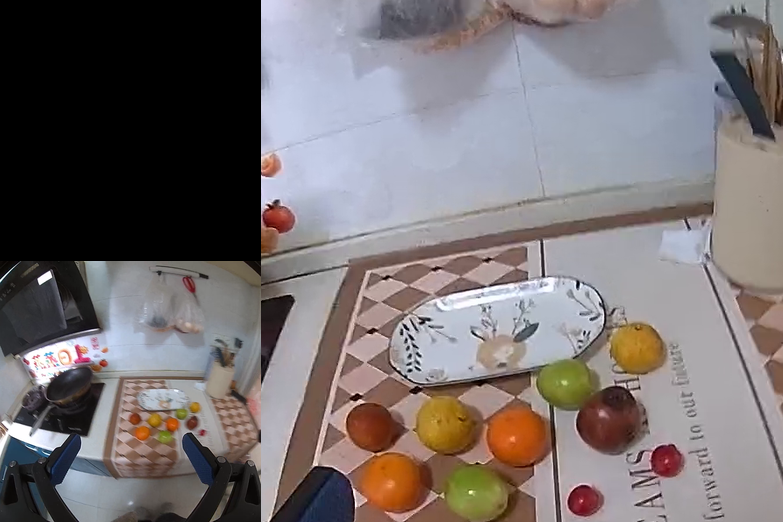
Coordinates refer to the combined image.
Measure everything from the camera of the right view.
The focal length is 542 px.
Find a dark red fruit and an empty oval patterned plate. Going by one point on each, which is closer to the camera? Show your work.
Dark red fruit: at (609, 419), depth ~ 51.8 cm
Empty oval patterned plate: at (569, 301), depth ~ 70.5 cm
Depths: 51.8 < 70.5
Answer: dark red fruit
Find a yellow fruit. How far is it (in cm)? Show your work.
Position in the image: (447, 423)
Edges: (419, 408), (475, 442)
Apparent span = sqrt((475 - 419)**2 + (442 - 408)**2) = 66 px
True span ~ 7.0 cm
Distance from the camera = focal length * true span / apparent span = 542 * 7.0 / 66 = 57.5 cm
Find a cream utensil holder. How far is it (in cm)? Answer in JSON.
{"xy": [771, 213], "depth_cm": 60.5}
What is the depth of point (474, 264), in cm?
81.0
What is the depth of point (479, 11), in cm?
57.5
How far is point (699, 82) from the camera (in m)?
0.72
